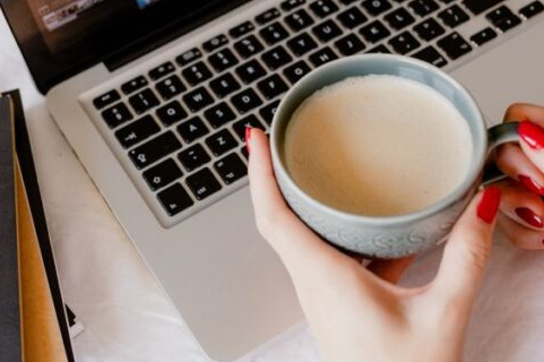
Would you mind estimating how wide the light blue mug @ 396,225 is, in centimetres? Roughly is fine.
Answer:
Approximately 10 cm.
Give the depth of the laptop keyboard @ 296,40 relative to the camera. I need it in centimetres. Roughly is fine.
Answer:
90 cm from the camera.
